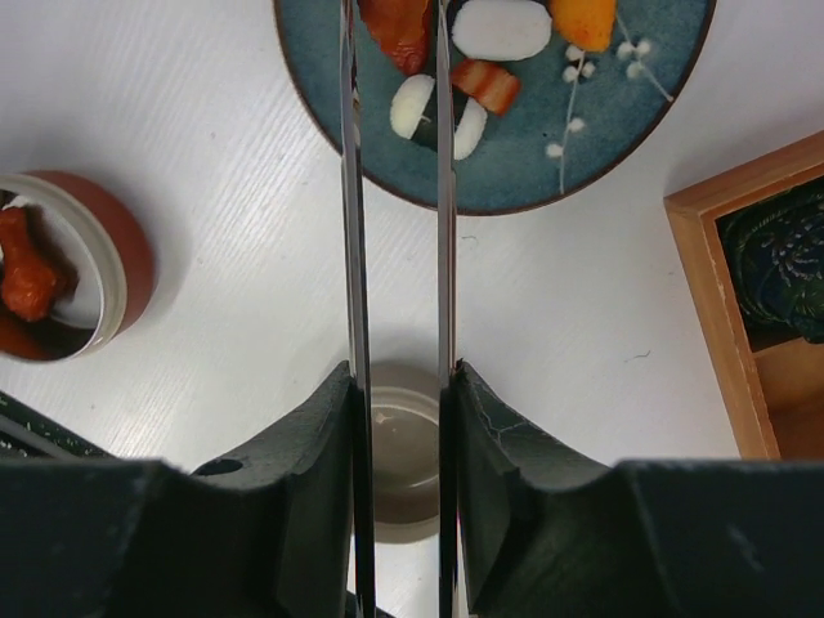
Can I get the width of the food @ (487, 83)? In centimetres, please. Return JSON. Answer: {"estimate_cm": 2}
Roughly how long would you say the food @ (487, 83) is? In centimetres, please. Return JSON. Answer: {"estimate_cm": 3}
What depth does the camera see the food @ (487, 83) at? In centimetres, please. Return JSON. Answer: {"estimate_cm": 25}
At what distance from the camera does the blue plate @ (536, 155) appear? In centimetres, please. Return JSON. Answer: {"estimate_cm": 27}
